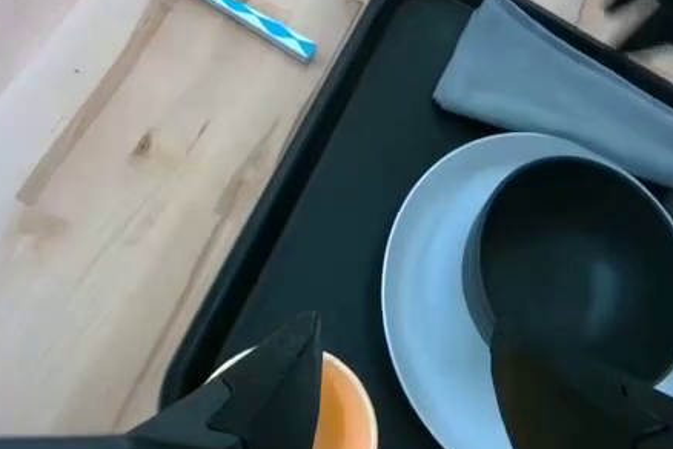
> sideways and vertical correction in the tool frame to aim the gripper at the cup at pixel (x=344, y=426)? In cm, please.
Left: 2.0 cm, down: 12.9 cm
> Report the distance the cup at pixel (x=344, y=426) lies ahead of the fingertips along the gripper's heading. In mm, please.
About 126 mm
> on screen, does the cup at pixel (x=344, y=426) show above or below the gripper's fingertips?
Below
